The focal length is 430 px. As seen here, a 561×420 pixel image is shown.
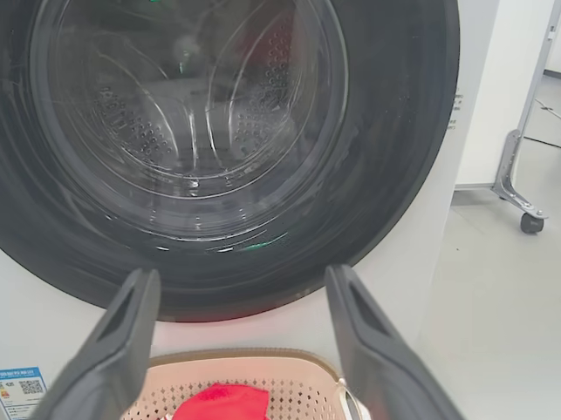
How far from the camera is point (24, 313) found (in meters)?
0.460

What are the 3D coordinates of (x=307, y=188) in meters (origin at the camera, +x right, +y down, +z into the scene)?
(0.029, -0.021, 0.456)

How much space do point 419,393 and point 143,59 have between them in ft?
1.353

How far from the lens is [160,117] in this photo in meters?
0.443

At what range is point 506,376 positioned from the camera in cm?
71.9

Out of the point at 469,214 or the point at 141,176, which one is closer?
the point at 141,176

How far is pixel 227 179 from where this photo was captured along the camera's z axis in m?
0.482

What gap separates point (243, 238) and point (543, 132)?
6.359 ft

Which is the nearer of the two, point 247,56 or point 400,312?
point 247,56

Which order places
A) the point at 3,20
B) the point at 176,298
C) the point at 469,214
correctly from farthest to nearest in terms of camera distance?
1. the point at 469,214
2. the point at 176,298
3. the point at 3,20

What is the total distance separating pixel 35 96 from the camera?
14.63 inches

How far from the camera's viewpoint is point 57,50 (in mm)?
362

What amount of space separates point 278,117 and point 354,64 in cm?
9.8

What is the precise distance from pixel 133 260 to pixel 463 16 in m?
0.396

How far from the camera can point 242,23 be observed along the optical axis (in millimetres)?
402

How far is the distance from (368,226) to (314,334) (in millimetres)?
191

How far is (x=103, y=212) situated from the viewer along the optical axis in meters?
0.434

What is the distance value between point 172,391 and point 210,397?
0.051 metres

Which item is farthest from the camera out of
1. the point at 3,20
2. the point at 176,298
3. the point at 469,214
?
the point at 469,214

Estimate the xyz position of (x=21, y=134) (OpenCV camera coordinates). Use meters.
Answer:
(-0.240, -0.070, 0.373)

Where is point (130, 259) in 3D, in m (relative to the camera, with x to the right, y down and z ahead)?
(-0.154, 0.053, 0.428)

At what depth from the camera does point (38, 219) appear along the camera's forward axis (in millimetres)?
392
